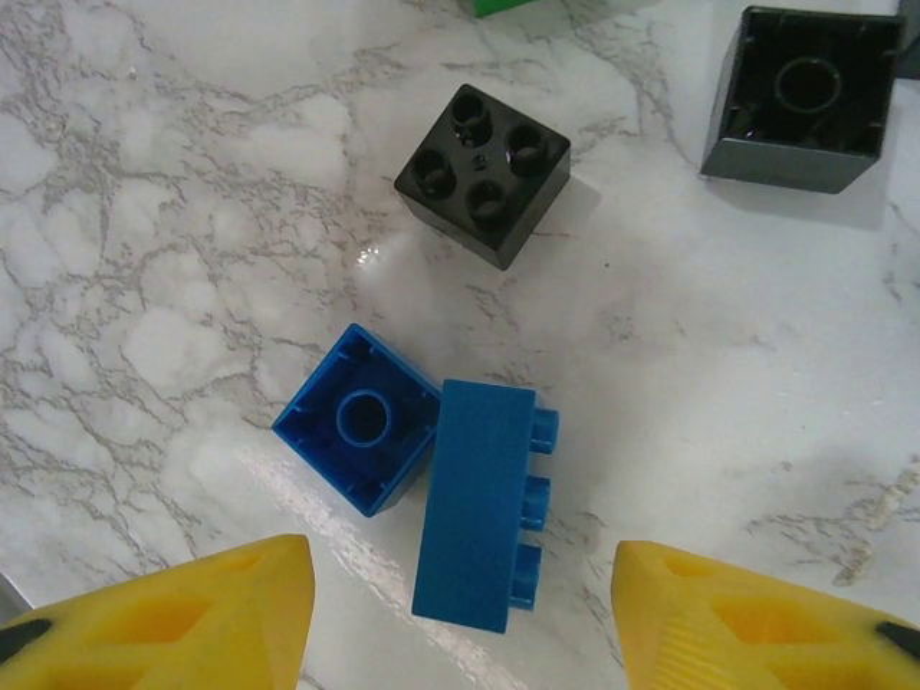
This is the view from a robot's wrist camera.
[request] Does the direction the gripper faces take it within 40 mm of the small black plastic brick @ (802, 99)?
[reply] No.
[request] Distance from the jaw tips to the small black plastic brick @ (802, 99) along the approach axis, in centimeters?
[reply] 6.4 cm.
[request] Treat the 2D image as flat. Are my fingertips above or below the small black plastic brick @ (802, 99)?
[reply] Below.
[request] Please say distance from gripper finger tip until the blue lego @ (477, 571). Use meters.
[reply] 0.018 m.
